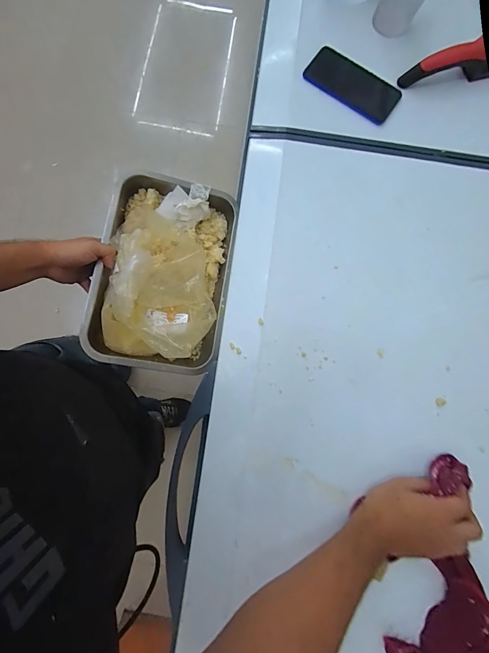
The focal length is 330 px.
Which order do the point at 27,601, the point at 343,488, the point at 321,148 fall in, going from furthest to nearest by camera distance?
1. the point at 321,148
2. the point at 343,488
3. the point at 27,601

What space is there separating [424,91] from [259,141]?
0.309 meters

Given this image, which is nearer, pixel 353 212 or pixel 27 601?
pixel 27 601

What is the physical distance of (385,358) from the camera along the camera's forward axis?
511mm

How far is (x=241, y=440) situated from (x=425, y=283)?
0.368 m

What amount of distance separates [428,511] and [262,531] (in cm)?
20.9

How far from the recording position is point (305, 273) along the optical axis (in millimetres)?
510

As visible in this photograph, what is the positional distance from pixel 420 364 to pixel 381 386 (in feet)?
0.225

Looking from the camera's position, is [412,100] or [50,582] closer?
[50,582]

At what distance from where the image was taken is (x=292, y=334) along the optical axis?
505 mm

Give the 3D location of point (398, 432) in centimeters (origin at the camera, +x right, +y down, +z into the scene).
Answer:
(21.2, 14.2, 49.5)

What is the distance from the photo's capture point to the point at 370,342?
0.514 metres

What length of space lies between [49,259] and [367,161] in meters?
0.524

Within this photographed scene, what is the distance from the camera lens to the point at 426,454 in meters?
0.500

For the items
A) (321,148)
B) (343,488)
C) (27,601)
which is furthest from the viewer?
(321,148)

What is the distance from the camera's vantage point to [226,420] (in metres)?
0.497

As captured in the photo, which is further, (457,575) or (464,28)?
(464,28)

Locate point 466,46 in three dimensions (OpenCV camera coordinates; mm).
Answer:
(364, -461, 510)

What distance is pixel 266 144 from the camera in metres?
0.524

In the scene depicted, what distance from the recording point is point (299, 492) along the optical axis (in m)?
0.488

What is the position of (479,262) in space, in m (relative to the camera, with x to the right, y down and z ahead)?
(0.371, -0.107, 0.538)

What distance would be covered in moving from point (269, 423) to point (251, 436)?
3.2 cm

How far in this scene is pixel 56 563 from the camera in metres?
0.212
